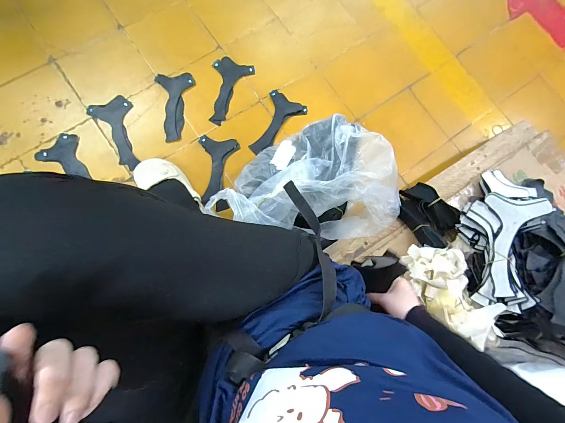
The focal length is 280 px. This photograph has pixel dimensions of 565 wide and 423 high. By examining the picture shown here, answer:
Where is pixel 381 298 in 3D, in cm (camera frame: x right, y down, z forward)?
(17.7, 15.4, 49.1)

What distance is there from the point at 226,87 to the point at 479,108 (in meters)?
0.750

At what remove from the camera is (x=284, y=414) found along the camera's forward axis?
21.8 cm

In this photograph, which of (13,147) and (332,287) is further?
(13,147)

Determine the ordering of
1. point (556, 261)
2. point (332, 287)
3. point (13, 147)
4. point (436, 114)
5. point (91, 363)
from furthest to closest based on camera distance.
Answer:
1. point (436, 114)
2. point (13, 147)
3. point (556, 261)
4. point (332, 287)
5. point (91, 363)

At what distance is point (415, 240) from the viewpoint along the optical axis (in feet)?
1.981

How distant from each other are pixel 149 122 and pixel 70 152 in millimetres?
205

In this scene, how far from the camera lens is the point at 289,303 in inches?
15.21

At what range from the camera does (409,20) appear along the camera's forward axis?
34.28 inches

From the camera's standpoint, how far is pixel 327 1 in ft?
2.778

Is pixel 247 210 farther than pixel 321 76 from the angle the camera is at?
No

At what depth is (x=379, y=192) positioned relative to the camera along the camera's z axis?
0.554m

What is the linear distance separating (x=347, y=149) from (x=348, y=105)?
21.6 cm

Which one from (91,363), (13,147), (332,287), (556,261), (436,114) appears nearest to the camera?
(91,363)

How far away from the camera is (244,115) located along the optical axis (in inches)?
29.94

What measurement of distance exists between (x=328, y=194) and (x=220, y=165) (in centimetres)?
30.9

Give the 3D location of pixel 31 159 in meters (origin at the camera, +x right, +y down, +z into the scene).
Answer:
(-0.604, -0.126, 0.665)

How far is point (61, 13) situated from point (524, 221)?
1.201 meters

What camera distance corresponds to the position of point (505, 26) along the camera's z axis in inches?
34.54

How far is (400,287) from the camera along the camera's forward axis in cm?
49.7

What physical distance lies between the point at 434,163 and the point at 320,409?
2.494 ft

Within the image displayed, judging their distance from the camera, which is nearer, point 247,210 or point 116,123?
point 247,210

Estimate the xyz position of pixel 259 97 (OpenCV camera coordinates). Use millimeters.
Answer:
(-65, -318, 769)
